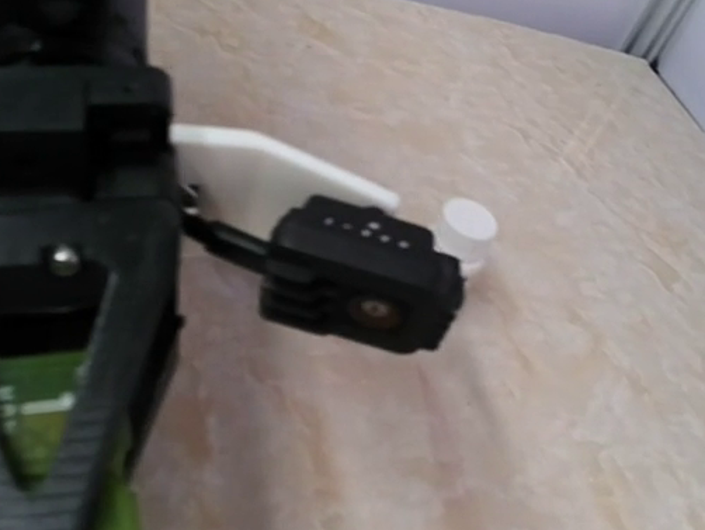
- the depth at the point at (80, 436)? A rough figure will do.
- 0.13 m
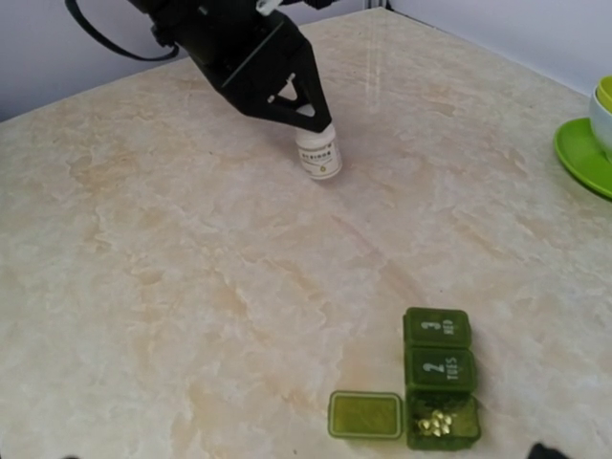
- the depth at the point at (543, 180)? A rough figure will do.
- 0.44 m
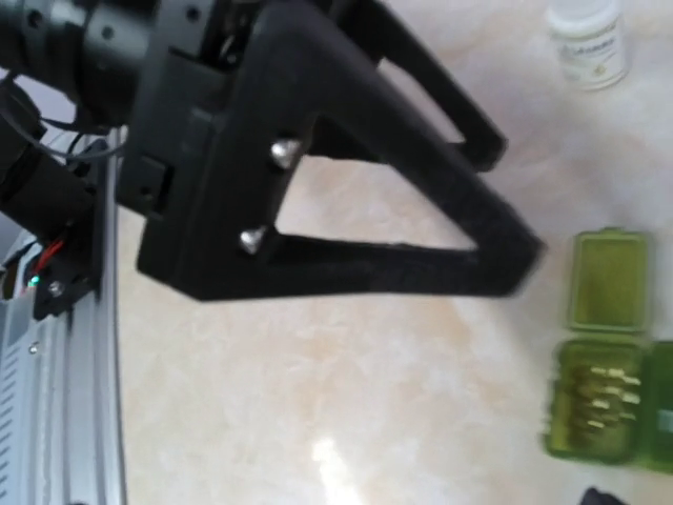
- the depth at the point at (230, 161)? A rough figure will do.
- 0.10 m
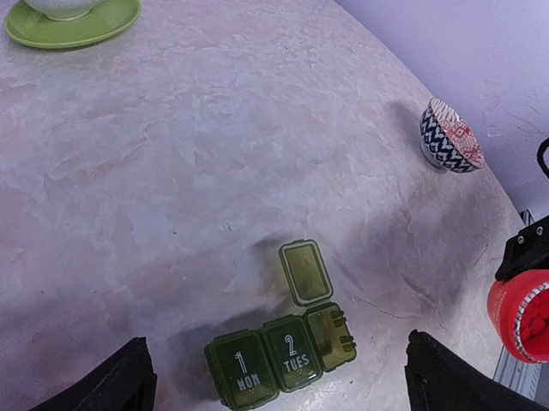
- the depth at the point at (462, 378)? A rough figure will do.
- 0.06 m
